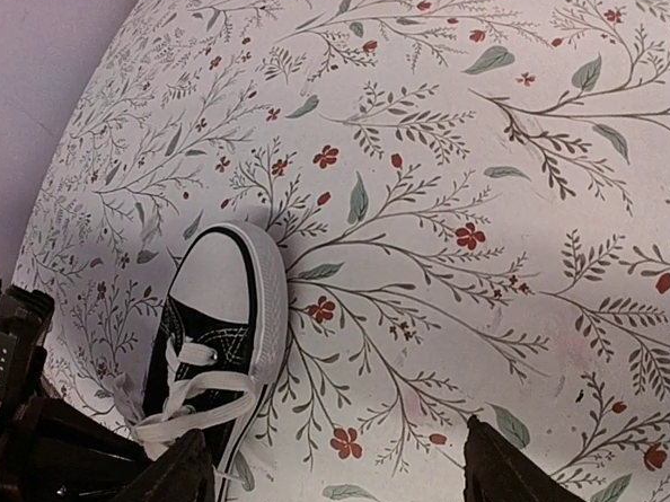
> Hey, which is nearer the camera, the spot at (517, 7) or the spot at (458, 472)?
spot at (458, 472)
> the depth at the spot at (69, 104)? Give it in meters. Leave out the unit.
0.580
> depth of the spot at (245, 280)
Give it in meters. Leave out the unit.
0.194
